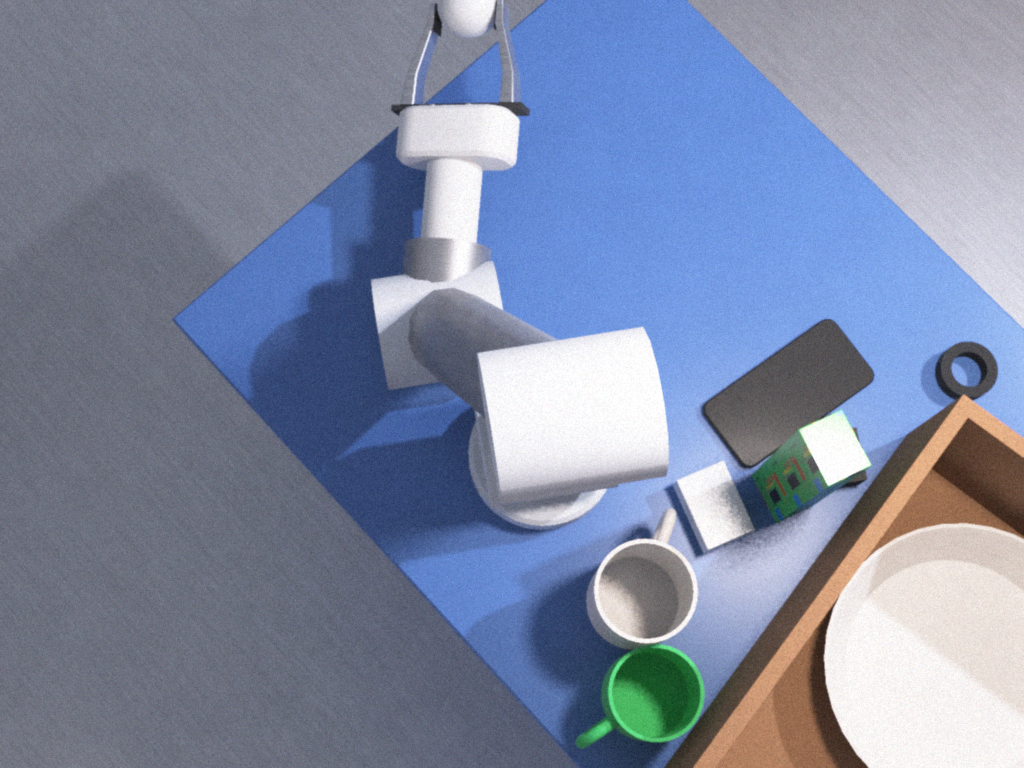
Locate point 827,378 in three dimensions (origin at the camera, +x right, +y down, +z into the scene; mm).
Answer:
(283, -5, 1380)

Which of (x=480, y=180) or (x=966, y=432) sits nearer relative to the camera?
(x=966, y=432)

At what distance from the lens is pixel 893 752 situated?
1311 mm

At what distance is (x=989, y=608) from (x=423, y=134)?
2.106ft

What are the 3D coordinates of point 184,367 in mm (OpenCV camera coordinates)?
(-453, -23, 2127)

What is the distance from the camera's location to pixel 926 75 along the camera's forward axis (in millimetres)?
2237

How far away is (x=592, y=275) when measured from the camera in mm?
1407

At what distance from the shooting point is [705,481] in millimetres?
1337

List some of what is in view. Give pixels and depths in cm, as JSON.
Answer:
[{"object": "box", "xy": [713, 507], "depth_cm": 133.2}, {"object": "mug", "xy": [649, 696], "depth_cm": 132.1}]

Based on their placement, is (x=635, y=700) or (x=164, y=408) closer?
(x=635, y=700)

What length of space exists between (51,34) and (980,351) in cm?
146.5

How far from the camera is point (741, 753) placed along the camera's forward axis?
131.3cm

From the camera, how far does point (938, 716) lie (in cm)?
131.8

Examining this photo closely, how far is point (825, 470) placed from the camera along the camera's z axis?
1.15 metres

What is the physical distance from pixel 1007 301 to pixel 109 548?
1.29 metres

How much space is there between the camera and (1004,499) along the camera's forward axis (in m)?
1.31

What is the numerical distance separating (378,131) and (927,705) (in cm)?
122.3

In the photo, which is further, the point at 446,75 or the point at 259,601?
the point at 446,75
